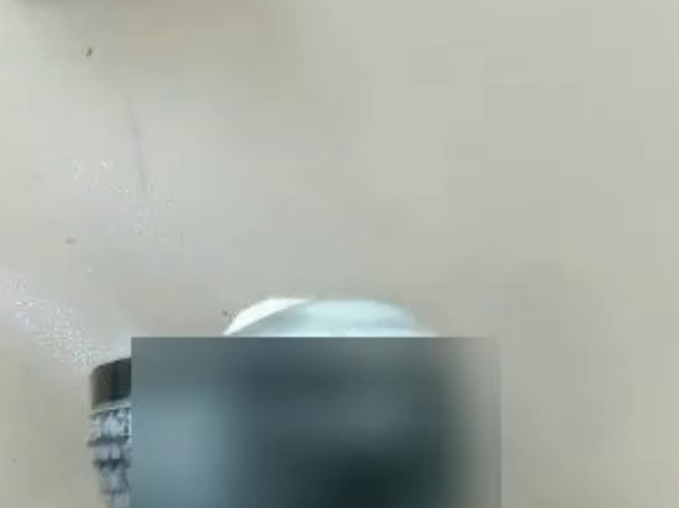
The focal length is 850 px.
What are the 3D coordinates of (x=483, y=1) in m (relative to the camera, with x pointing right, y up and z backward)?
(0.033, 0.057, -0.184)

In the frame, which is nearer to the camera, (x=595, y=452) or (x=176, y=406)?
(x=176, y=406)

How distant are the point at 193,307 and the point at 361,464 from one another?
0.078m

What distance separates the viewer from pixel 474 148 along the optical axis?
0.585 ft

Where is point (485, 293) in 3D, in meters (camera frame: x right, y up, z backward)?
(0.030, -0.008, -0.174)

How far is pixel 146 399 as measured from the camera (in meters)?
0.099

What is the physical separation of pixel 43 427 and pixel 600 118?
0.448ft

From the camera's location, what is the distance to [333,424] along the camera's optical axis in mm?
98

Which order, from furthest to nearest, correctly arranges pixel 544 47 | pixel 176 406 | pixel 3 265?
pixel 544 47, pixel 3 265, pixel 176 406

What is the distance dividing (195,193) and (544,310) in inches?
3.01

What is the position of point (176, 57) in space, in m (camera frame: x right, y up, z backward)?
(-0.034, 0.042, -0.174)

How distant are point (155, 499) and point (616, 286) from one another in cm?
11.9

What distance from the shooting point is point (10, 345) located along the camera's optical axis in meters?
0.161

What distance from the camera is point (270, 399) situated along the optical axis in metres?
0.099

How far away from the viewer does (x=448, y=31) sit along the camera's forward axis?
18.1 centimetres

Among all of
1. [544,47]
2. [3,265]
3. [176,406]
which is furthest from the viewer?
[544,47]

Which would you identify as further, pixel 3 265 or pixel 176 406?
pixel 3 265

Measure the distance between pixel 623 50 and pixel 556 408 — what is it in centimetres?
8.3

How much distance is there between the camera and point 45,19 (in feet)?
0.563

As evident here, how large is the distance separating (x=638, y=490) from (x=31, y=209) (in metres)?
0.142

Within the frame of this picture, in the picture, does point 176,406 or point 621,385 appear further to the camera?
point 621,385

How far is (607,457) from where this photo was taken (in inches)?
6.78

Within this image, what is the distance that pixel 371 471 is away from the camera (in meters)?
0.096
